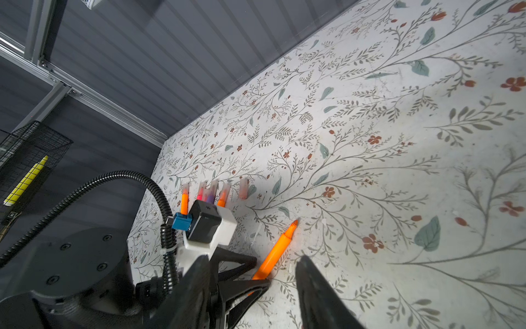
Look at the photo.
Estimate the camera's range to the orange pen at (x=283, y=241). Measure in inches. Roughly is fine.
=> 10
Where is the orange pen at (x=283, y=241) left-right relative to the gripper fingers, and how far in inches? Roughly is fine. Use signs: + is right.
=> 2
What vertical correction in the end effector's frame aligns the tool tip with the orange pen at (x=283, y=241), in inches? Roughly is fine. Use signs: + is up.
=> -5
